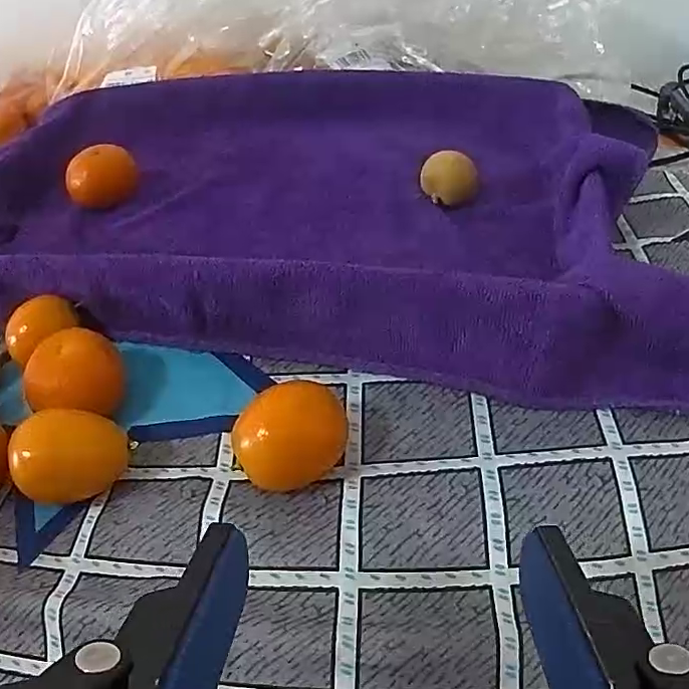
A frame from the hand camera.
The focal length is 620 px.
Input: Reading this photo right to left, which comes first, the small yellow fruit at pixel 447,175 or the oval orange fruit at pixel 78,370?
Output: the small yellow fruit
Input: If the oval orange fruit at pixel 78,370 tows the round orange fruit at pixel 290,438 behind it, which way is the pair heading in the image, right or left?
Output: left
